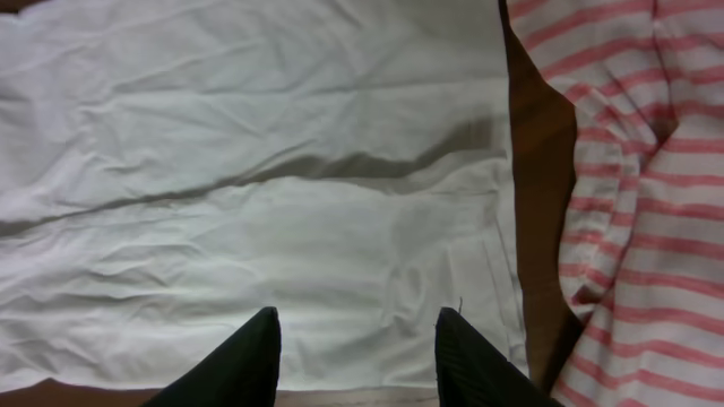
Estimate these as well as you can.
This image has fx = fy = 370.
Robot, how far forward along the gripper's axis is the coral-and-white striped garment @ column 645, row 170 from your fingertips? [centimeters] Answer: 12.9cm.
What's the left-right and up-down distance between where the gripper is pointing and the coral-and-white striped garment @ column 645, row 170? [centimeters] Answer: You'd go 16.6cm to the right and 0.0cm up.
